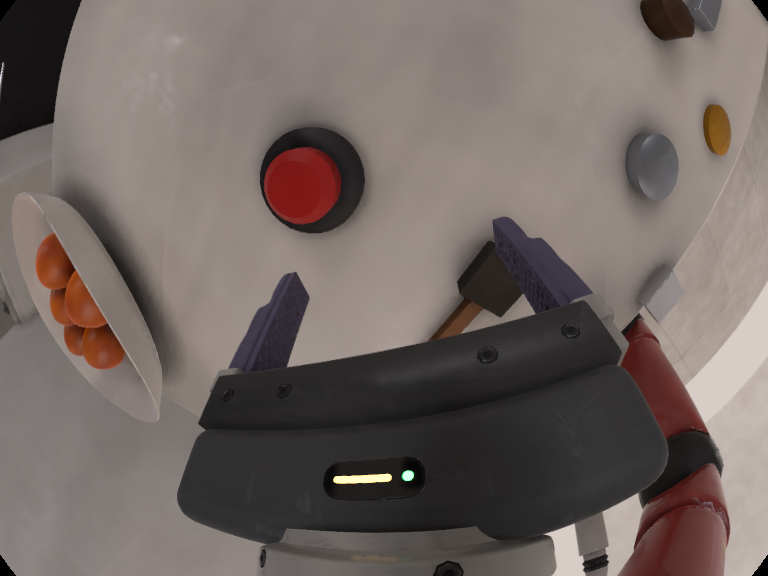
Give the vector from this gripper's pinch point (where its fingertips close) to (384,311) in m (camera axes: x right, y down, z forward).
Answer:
(-0.005, 0.036, 0.098)

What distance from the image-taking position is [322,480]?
0.04 m

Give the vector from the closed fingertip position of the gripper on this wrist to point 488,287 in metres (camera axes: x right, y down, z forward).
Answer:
(0.073, 0.015, 0.051)

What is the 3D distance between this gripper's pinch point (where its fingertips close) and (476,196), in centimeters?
8.7

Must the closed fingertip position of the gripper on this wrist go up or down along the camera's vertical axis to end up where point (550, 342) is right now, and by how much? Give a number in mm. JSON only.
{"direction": "down", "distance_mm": 27}

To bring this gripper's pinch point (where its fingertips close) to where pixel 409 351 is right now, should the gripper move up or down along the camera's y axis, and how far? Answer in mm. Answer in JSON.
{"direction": "down", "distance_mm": 30}

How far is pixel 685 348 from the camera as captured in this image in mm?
1137

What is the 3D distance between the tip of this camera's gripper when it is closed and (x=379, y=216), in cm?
6.6

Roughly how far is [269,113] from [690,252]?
181.2 cm

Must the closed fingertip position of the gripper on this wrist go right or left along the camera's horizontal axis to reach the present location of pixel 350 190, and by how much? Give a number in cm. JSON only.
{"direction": "left", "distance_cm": 2.9}

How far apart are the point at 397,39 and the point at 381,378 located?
19.9 centimetres

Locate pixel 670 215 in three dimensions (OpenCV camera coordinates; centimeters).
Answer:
(26.9, -6.8, 15.9)

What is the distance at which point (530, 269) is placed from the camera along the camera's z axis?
0.10 metres

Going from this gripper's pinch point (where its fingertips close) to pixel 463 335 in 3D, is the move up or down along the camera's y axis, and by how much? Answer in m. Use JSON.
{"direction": "down", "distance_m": 0.026}

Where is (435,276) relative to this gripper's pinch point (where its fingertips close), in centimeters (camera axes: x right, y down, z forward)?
(3.6, 0.6, 7.4)

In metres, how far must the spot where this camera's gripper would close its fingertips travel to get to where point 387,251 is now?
0.07

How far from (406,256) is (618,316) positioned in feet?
0.77

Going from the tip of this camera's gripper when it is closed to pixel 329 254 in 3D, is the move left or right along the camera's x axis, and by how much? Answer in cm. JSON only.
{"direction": "left", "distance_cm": 5.0}

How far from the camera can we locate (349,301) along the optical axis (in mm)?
249

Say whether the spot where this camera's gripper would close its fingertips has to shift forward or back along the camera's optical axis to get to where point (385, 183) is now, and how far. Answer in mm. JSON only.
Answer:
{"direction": "forward", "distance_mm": 39}
